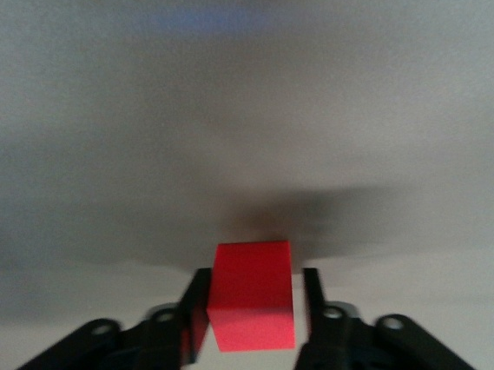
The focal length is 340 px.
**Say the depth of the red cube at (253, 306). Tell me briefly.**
From the viewpoint of this photo, the red cube at (253, 306) is 0.135 m away.

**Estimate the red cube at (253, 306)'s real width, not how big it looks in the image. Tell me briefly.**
Side to side, the width of the red cube at (253, 306) is about 0.034 m.

